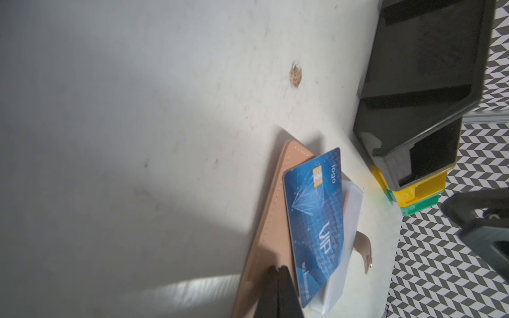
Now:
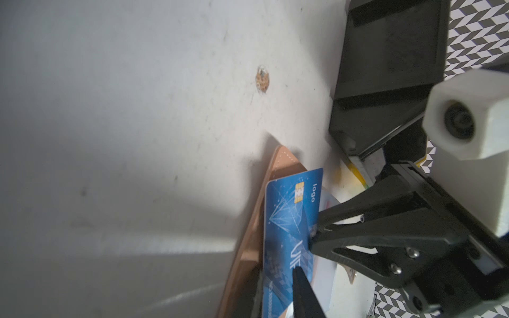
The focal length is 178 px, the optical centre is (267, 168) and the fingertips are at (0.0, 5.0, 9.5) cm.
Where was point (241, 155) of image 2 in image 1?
[272, 146]
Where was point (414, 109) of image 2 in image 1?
[447, 110]
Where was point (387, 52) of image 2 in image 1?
[420, 52]
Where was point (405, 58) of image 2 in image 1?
[439, 59]
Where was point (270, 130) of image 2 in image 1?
[299, 124]
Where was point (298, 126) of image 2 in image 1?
[325, 123]
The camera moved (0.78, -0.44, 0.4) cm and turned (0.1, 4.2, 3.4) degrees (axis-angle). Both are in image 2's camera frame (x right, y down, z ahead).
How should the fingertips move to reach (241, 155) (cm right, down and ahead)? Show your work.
Match in image 1: (272, 146)
Lens distortion: small
Corrected for the turn = (272, 146) rotated by (-0.1, -4.2, -3.4) degrees = (258, 146)
Disparity in x = 258 - 241 = 17 px
Pixels from centre = 258 - 267 = -9 px
Depth = (focal length * move right - pixels from centre * move ahead) / disparity = (178 * 0.78 - (-9) * 0.4) / 17 = (138.84 - (-3.6)) / 17 = 142.44 / 17 = 8.4 cm
Right of the camera = (x - centre x) * depth / focal length = (241 - 267) * 8.4 / 178 = -1.2 cm
Down from the camera = (y - centre y) * depth / focal length = (155 - 168) * 8.4 / 178 = -0.6 cm
Offset = (right, down, depth) - fingertips = (-1.2, -0.6, 8.4) - (0.0, 5.0, 9.5) = (-1.2, -5.6, -1.1) cm
Would the fingertips close on that exact spot? no
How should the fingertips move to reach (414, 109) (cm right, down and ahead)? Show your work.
Match in image 1: (447, 110)
Lens distortion: small
Corrected for the turn = (447, 110) rotated by (-0.1, -4.2, -3.4) degrees = (419, 105)
Disparity in x = 419 - 414 = 5 px, too small to triangulate
Estimated depth: about 13.0 cm
Right of the camera = (x - centre x) * depth / focal length = (414 - 267) * 13.0 / 178 = 10.7 cm
Down from the camera = (y - centre y) * depth / focal length = (109 - 168) * 13.0 / 178 = -4.3 cm
Offset = (right, down, depth) - fingertips = (10.7, -4.3, 13.0) - (0.0, 5.0, 9.5) = (10.7, -9.3, 3.5) cm
Would the fingertips close on that exact spot? no
